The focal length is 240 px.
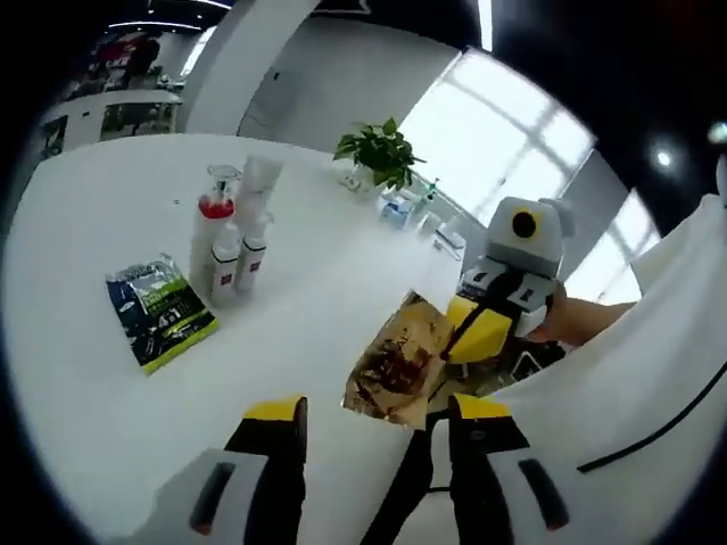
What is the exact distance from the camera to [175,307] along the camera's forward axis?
22.2 cm

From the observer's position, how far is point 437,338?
0.121 metres

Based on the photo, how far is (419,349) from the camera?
0.380 ft

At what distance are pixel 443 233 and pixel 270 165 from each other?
1.240 m

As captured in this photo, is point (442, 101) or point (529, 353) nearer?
point (529, 353)

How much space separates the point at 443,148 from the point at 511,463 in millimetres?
2514

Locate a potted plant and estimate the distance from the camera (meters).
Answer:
(381, 149), 0.919 meters

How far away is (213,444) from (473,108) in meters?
2.739

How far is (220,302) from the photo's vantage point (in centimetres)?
26.7

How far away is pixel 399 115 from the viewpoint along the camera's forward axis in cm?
208.3

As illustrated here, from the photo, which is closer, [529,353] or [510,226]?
[510,226]

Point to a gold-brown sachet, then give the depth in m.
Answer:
[398, 362], 0.111 m

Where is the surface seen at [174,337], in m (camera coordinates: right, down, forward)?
(-0.211, 0.067, 0.198)

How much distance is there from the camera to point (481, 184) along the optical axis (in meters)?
2.027

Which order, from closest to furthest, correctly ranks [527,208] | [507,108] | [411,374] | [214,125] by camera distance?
[411,374] → [527,208] → [507,108] → [214,125]

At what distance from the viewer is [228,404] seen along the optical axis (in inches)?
7.61

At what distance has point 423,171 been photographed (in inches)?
87.13

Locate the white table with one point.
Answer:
(102,398)

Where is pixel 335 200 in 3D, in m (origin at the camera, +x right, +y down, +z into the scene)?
(-0.101, -0.253, 0.822)

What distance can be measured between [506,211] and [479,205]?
223.9cm
